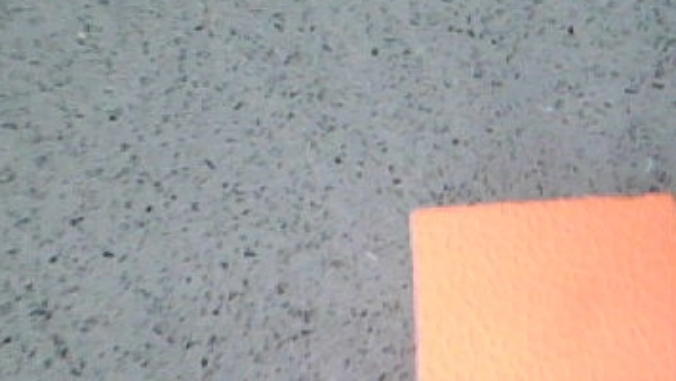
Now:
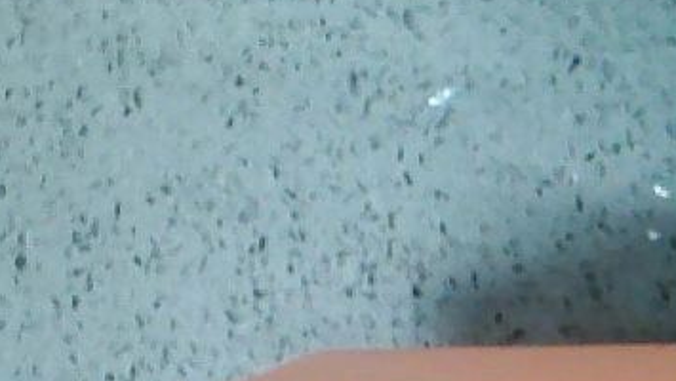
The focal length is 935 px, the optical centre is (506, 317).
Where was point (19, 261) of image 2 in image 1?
out of view
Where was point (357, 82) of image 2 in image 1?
out of view
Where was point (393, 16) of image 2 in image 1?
out of view
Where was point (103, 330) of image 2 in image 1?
out of view
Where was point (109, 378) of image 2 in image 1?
out of view
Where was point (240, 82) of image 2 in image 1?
out of view
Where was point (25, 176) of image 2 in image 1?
out of view
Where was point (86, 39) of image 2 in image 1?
out of view
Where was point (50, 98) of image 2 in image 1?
out of view
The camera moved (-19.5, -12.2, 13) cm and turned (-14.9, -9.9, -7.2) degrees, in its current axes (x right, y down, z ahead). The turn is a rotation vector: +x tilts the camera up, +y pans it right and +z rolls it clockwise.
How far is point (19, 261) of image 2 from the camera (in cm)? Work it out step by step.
Same point in image 1: out of view, so can't triangulate
Estimated depth ≈ 19.0 cm
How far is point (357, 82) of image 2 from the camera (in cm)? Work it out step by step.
Same point in image 1: out of view, so can't triangulate
Estimated depth ≈ 17.5 cm
